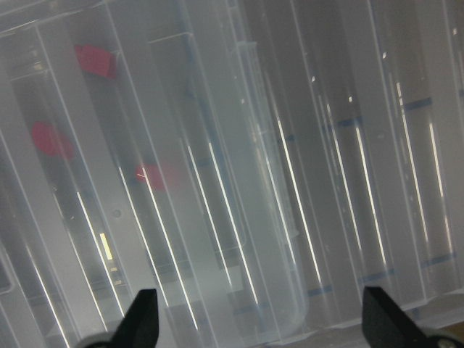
Q: I'm about to grab the red block at <96, 61>. How wide is it? In mm, please. Roughly is fine. Just the number.
A: 22
Q: Roughly how long would you say the red block at <96, 61> is? In mm, please. Roughly is fine. Just the number.
A: 34
